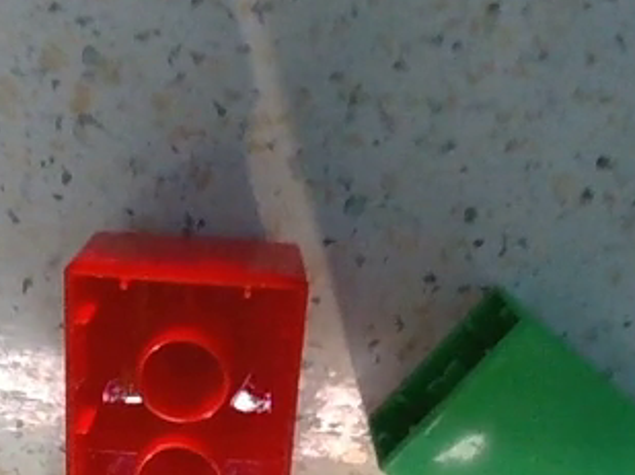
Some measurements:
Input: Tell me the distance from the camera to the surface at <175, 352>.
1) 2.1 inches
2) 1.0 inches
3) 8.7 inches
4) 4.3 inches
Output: 4
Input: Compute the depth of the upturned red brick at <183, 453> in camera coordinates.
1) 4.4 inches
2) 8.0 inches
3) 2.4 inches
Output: 1
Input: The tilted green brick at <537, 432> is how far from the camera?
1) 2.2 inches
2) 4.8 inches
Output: 2
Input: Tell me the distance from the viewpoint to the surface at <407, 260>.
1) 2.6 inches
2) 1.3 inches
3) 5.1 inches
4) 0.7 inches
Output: 3
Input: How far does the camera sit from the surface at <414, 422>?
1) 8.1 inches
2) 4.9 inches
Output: 2
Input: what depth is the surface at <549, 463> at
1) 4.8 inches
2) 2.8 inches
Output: 1
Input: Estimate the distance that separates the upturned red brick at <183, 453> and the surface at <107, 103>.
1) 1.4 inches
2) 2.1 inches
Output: 2
